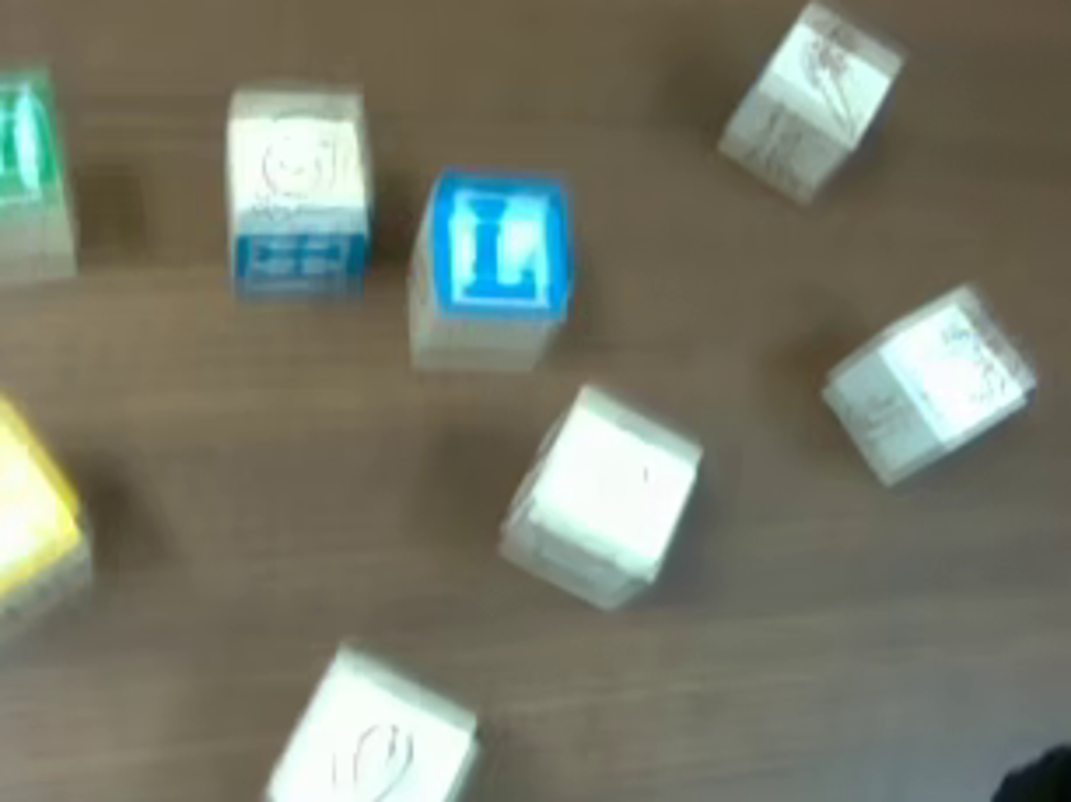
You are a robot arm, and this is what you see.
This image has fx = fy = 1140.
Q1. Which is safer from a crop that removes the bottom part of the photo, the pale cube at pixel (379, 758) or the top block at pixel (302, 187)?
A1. the top block

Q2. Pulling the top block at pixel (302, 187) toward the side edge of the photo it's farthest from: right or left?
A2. right

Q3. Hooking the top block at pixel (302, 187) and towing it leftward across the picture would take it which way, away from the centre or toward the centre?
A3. away from the centre

